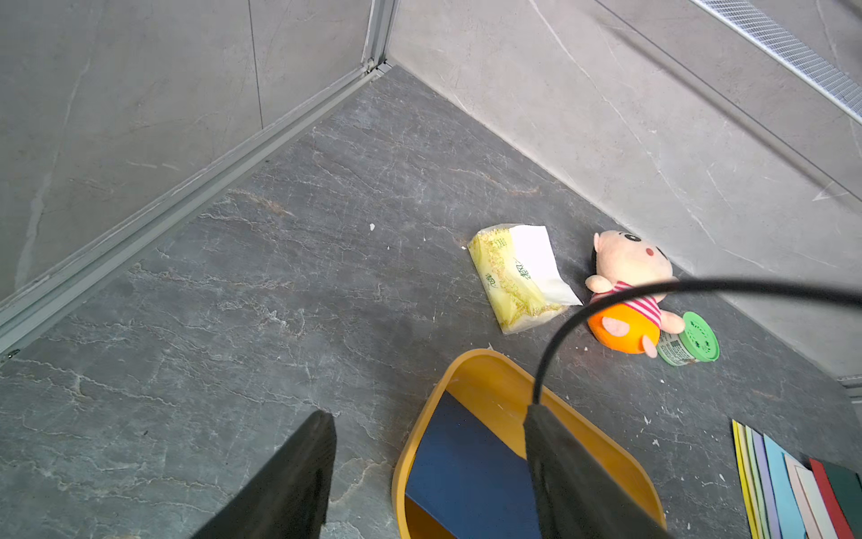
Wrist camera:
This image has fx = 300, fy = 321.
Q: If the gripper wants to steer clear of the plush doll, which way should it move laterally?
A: left
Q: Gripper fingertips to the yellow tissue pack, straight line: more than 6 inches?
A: Yes
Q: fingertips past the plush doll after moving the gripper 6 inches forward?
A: No
